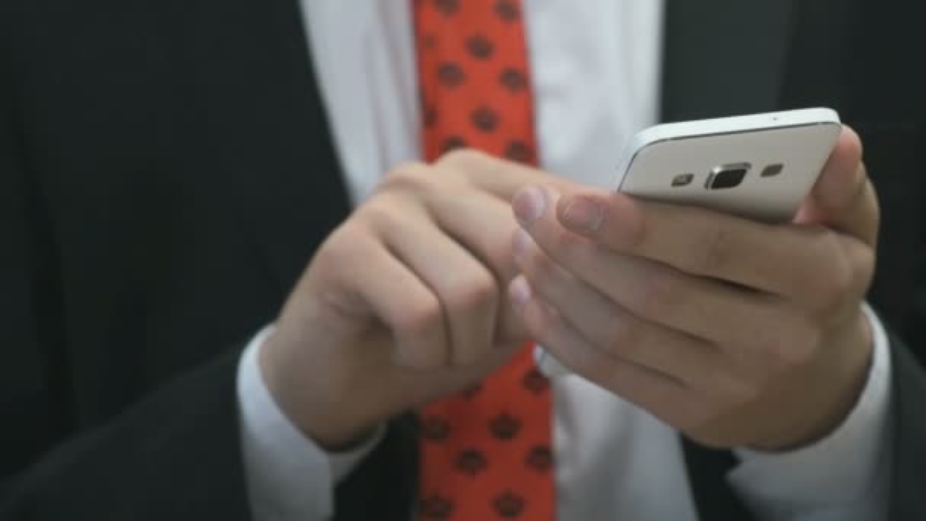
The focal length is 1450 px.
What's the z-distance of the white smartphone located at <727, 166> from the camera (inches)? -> 19 in
